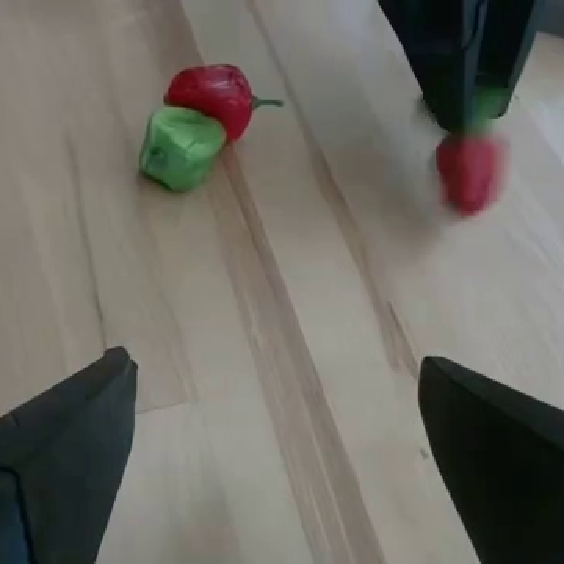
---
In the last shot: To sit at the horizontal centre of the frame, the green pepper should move right.
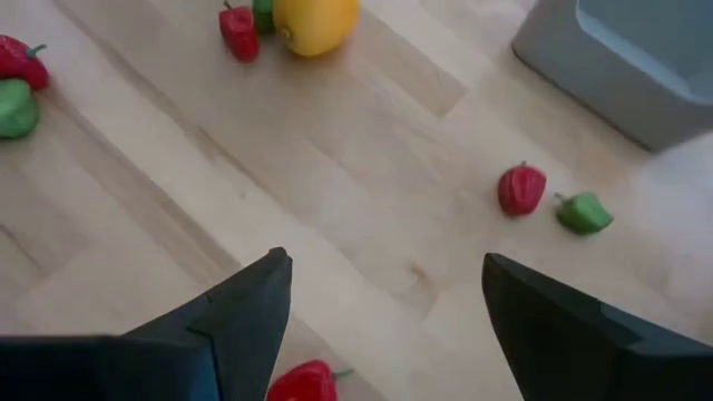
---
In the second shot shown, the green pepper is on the left.
